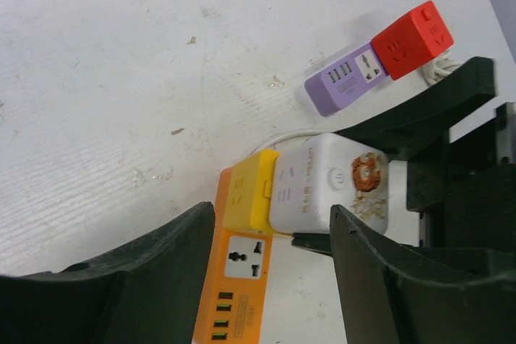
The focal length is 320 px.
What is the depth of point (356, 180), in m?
0.18
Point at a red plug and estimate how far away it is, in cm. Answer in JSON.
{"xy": [415, 39], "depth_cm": 34.5}
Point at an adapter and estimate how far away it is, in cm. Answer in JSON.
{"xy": [332, 171], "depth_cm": 17.6}
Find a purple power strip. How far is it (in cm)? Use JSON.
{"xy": [348, 78], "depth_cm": 36.0}
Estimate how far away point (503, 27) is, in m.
0.69
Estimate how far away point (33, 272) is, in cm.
21.8
